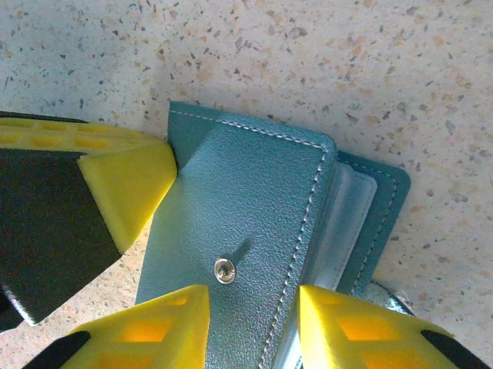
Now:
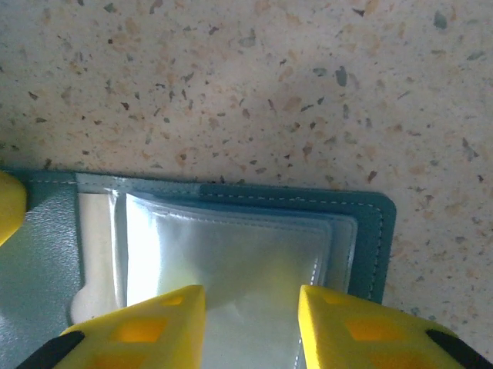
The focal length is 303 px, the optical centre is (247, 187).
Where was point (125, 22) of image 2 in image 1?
out of view
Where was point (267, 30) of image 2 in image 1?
out of view
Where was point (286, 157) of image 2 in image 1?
[231, 12]
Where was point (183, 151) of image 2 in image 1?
[160, 47]
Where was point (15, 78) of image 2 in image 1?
[51, 49]
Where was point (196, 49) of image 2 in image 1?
out of view
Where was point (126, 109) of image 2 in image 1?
[117, 35]
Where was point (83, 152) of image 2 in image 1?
[99, 82]
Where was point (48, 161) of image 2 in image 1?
[81, 100]
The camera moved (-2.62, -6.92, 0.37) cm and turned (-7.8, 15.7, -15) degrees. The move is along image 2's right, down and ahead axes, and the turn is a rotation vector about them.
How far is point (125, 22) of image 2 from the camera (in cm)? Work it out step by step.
Same point in image 1: out of view, so can't triangulate
Estimated depth ≈ 8.5 cm
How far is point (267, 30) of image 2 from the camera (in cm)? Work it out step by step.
Same point in image 1: out of view, so can't triangulate
Estimated depth ≈ 8.1 cm
